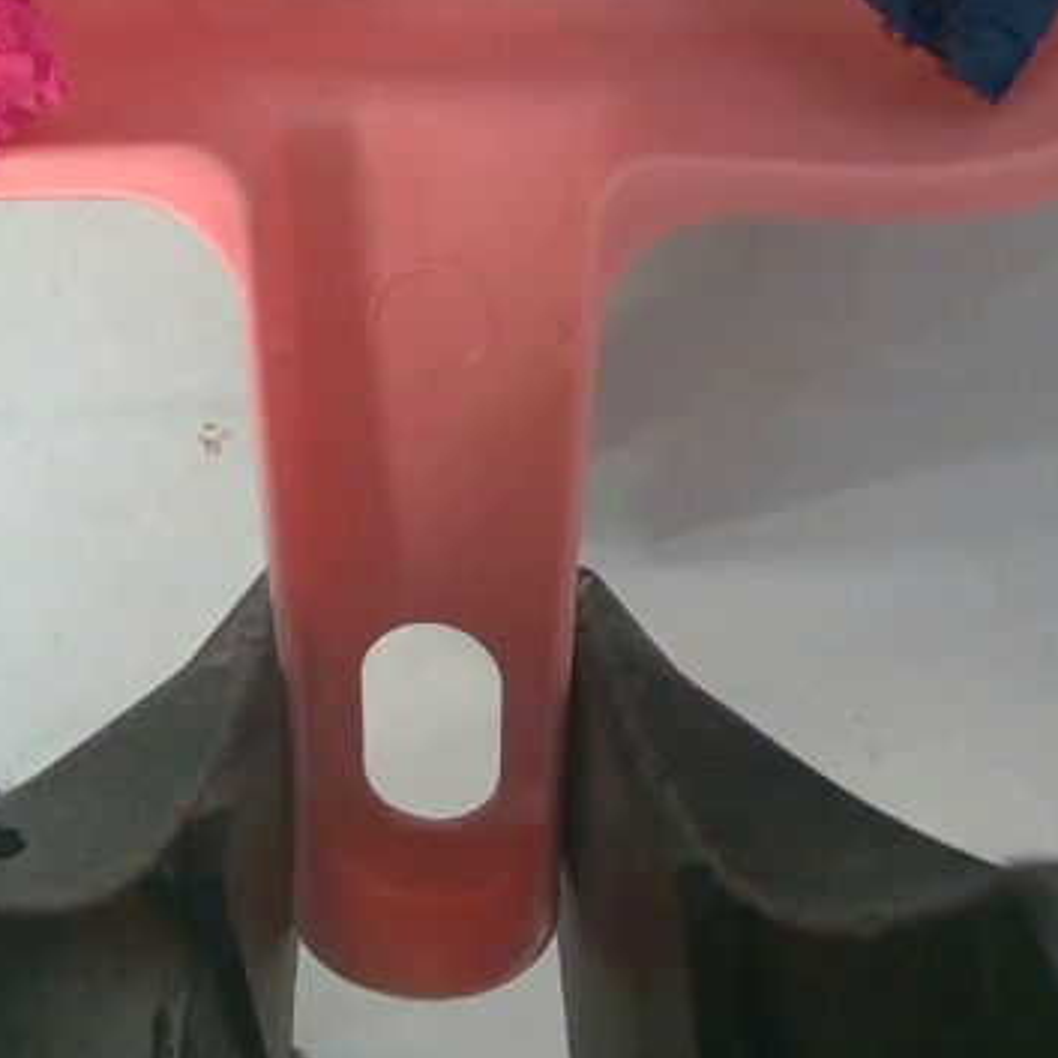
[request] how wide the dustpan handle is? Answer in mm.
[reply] The width across the dustpan handle works out to 25 mm.
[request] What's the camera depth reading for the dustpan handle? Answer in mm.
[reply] From where the picture was taken, the dustpan handle is about 96 mm away.
